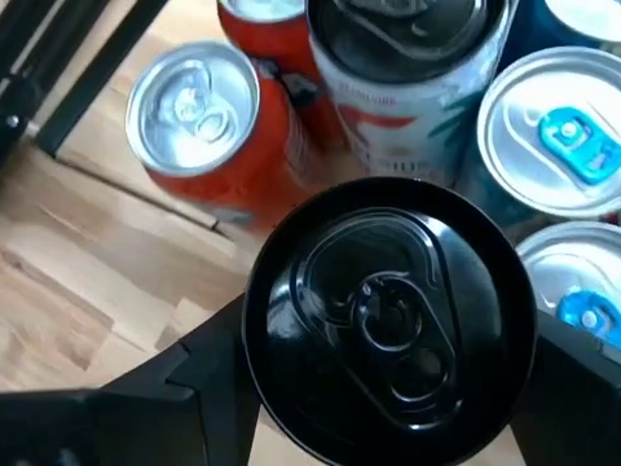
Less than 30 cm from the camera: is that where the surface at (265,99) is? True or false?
true
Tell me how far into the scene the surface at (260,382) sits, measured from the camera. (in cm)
The depth is 8.1 cm.
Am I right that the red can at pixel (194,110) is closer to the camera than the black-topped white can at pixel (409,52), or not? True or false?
false
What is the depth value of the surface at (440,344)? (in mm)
Around 79 mm.
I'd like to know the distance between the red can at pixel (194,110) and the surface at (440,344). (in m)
0.125 m or so.
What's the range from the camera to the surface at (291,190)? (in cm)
It's roughly 18.4 cm from the lens.
